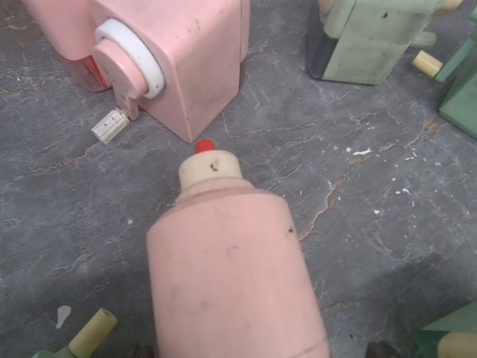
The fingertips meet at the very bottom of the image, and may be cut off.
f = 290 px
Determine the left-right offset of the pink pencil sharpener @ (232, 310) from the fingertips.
0.007 meters left.
